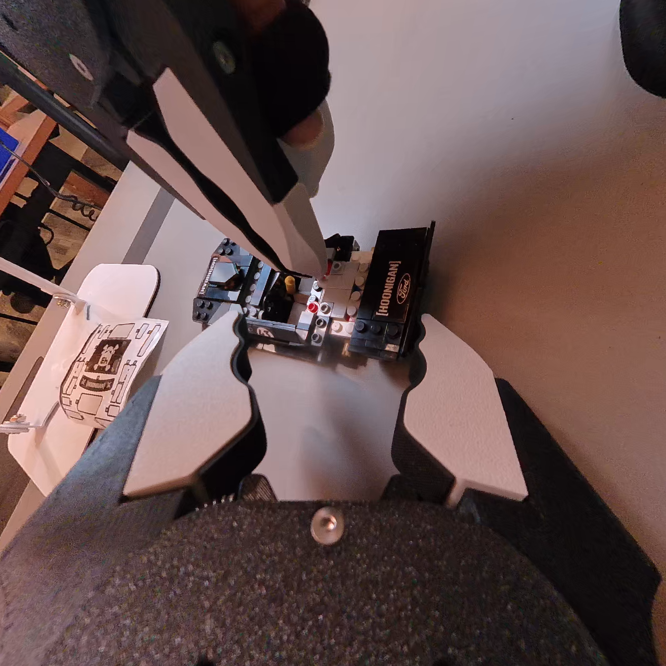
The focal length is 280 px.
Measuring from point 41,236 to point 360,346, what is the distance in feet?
7.129

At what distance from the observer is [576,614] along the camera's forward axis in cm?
4.3

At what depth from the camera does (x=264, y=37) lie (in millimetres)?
74

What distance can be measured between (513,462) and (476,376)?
29 millimetres

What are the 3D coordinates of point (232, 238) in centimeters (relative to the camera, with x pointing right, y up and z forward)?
(-4.9, 4.6, 13.6)

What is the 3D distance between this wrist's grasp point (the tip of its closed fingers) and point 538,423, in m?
0.095

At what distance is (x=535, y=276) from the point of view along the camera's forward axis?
0.129 metres

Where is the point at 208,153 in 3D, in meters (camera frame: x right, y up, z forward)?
(-0.040, 0.058, 0.090)

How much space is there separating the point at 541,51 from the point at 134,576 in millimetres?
280

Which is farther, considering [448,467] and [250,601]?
[448,467]

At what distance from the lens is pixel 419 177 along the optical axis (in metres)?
0.176

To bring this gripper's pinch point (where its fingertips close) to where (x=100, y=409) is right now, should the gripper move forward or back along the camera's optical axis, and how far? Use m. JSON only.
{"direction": "forward", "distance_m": 0.087}

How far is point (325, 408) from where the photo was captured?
15.5cm

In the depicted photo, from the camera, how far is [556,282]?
0.124 m

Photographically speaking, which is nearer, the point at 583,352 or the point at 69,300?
the point at 583,352

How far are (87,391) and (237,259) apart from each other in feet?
0.630

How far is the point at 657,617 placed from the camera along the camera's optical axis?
0.084 metres

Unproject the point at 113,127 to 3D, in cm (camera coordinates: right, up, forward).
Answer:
(-8.4, 7.9, 10.7)

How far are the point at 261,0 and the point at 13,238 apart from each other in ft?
5.473

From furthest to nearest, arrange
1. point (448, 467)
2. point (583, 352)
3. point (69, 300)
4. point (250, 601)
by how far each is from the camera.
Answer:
point (69, 300) > point (583, 352) > point (448, 467) > point (250, 601)

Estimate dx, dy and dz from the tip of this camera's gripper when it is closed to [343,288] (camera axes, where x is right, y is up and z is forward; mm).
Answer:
(7, 14, 1)

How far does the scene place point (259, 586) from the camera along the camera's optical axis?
42 mm

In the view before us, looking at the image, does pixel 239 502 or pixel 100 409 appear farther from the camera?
pixel 100 409

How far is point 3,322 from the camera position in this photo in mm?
2639

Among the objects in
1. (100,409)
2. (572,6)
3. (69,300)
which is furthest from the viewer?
(69,300)

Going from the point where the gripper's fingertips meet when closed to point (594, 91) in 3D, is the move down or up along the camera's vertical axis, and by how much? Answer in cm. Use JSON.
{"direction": "up", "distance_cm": 11.4}

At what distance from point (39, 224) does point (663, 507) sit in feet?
5.879
